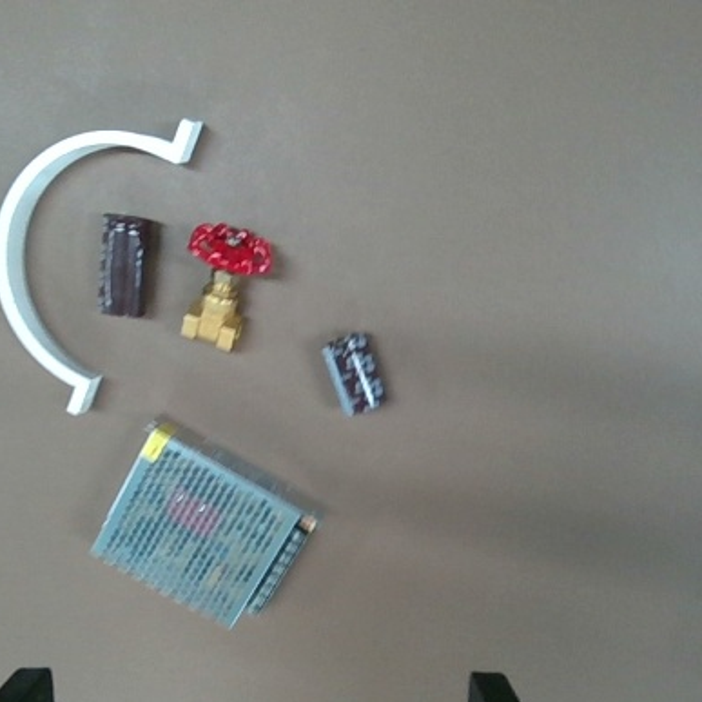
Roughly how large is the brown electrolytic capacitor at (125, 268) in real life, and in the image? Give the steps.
True size ≈ 6.0 cm
Edge pixels: (122, 314), (129, 216)
Size in the image = √((129 - 122)² + (314 - 216)²) = 98 px
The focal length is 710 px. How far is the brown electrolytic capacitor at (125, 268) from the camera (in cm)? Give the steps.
Distance from the camera = focal length × true size / size in the image = 710 × 6.0 / 98 = 43.5 cm
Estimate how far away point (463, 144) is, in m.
0.42
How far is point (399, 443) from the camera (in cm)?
47.6
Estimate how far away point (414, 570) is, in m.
0.50
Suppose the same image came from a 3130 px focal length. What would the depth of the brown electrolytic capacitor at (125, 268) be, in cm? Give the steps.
Distance from the camera = focal length × true size / size in the image = 3130 × 6.0 / 98 = 191.6 cm
